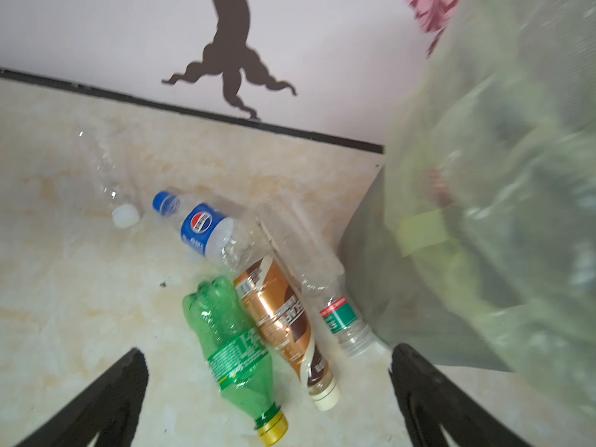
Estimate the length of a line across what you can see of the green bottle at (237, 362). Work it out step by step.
Actual size ≈ 5.7 cm
Edge pixels: (213, 374), (266, 350)
Size in the image = sqrt((266 - 213)^2 + (374 - 350)^2) = 58 px
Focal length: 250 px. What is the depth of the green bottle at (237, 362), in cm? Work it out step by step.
Depth = focal length * actual size / size in the image = 250 * 5.7 / 58 = 24.6 cm
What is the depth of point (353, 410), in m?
0.29
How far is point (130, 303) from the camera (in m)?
0.32
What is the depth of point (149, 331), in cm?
31.1
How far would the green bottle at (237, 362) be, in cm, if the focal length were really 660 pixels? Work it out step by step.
Depth = focal length * actual size / size in the image = 660 * 5.7 / 58 = 64.9 cm
